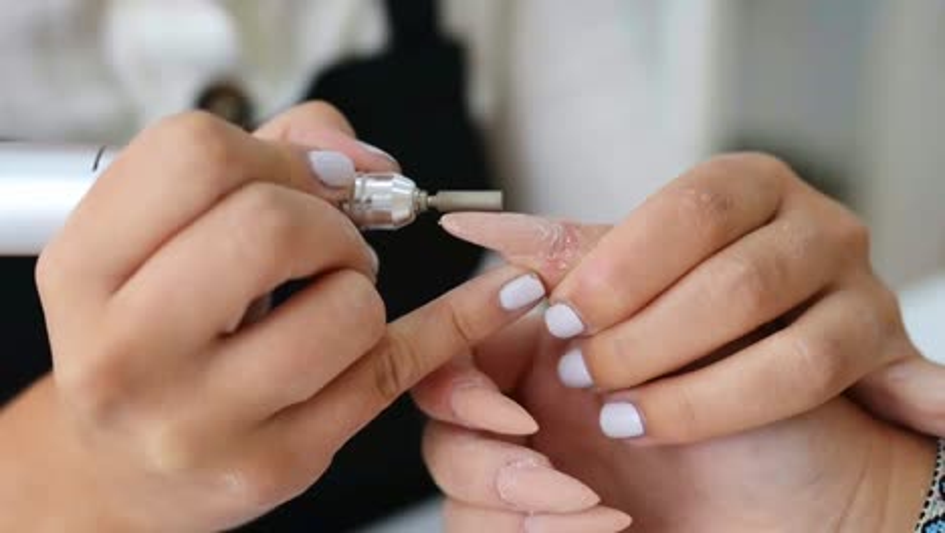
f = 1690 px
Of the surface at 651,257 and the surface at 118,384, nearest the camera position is the surface at 118,384.
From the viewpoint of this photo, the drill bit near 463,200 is 13.6 inches away.
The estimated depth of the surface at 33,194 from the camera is 12.9 inches.
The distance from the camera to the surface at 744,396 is 14.0 inches.
